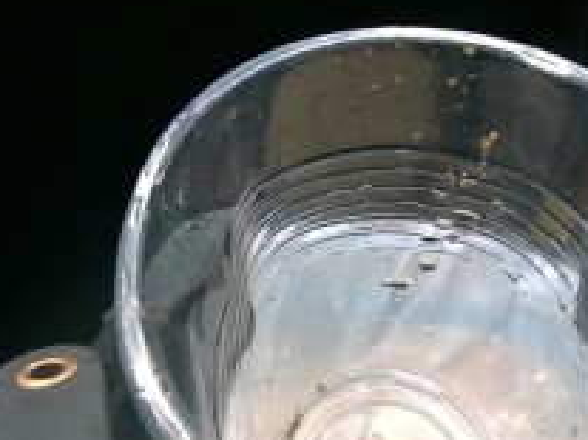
Is pixel <251, 24> further back in the scene than pixel <410, 55>? (yes/no)
Yes
What's farther from the viewpoint: pixel <413, 58> or pixel <572, 32>?
pixel <572, 32>
depth of pixel <413, 7>
(Unit: centimeters) Just the number.
121
What depth does the camera see pixel <66, 262> at in centimeters? Just the number.
124
